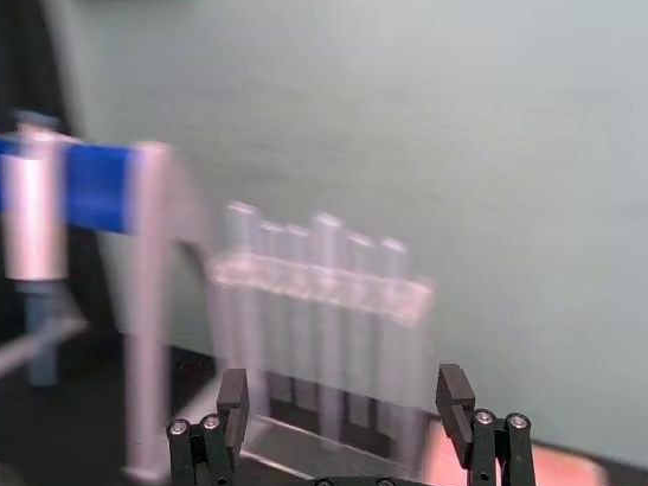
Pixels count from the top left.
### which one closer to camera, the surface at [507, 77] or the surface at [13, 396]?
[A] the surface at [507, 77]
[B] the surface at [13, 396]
B

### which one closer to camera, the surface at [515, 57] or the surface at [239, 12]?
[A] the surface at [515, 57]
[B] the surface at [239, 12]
A

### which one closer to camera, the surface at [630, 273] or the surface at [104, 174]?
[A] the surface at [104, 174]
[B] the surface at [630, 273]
A

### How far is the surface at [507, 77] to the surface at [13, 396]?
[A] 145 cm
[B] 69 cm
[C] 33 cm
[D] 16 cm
B

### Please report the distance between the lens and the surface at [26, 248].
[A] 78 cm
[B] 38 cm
B

